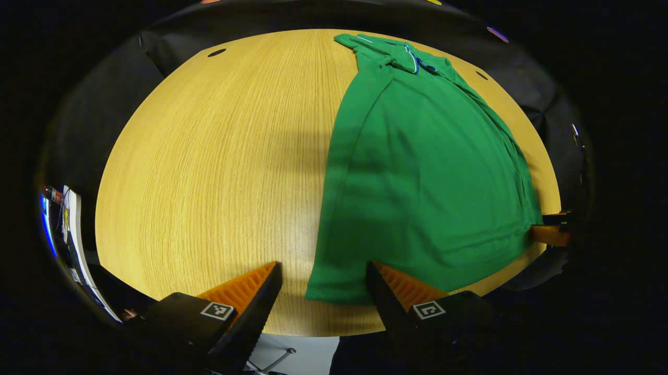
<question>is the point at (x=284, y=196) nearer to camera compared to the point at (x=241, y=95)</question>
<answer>Yes</answer>
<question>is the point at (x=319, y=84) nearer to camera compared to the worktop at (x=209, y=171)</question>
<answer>No</answer>
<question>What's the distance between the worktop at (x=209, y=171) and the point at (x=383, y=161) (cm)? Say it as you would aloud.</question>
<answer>Sixteen centimetres</answer>
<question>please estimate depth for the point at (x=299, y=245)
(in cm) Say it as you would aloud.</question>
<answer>Twelve centimetres</answer>
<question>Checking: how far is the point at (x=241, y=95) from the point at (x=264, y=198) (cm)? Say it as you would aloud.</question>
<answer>Fifteen centimetres</answer>
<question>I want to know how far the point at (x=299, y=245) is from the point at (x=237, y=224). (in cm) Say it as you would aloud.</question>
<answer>Six centimetres</answer>
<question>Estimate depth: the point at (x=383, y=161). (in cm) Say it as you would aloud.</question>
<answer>Fourteen centimetres</answer>
